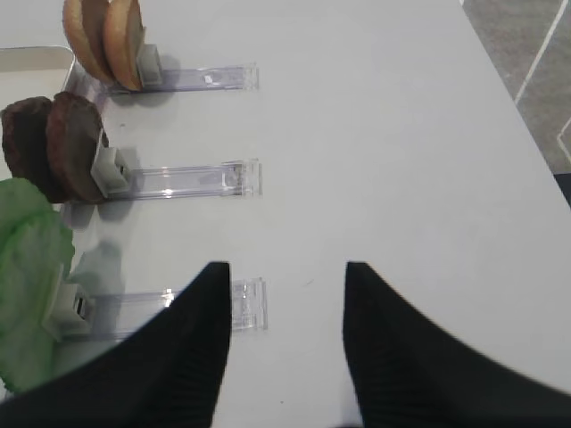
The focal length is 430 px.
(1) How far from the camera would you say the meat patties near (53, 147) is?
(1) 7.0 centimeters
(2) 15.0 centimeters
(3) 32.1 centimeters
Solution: (3) 32.1 centimeters
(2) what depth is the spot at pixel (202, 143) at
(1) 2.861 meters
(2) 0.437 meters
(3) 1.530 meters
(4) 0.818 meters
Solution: (2) 0.437 meters
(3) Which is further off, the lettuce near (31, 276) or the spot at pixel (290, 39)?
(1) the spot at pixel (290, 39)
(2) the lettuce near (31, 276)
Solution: (1) the spot at pixel (290, 39)
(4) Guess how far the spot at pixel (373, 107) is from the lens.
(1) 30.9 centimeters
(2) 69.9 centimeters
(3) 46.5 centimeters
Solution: (3) 46.5 centimeters
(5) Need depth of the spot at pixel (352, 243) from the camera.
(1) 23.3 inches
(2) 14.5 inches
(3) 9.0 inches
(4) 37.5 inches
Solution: (2) 14.5 inches
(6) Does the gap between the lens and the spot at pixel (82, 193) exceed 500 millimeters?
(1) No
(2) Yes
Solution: (1) No
